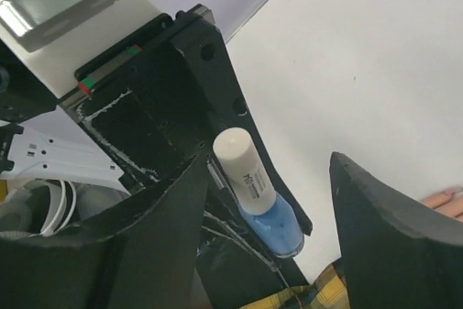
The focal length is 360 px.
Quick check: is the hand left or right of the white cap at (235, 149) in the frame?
right
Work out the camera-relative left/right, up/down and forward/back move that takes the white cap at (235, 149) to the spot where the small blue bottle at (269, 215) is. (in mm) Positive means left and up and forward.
[-12, -31, 26]
